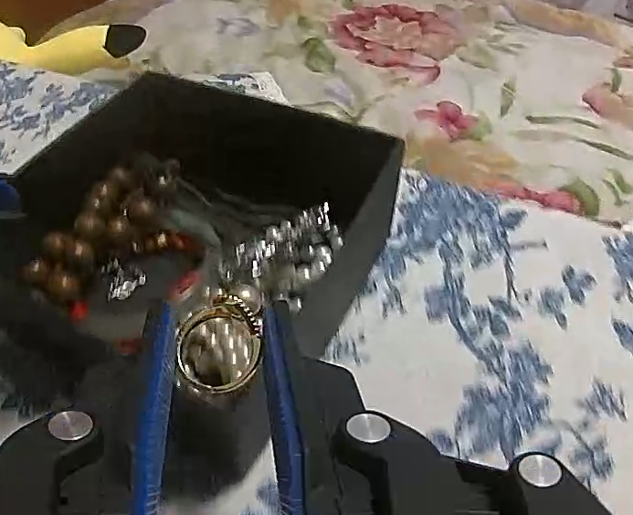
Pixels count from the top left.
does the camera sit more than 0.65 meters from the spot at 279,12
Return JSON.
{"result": true}

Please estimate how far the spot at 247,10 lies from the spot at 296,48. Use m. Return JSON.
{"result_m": 0.173}

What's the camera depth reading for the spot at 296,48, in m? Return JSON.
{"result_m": 0.952}

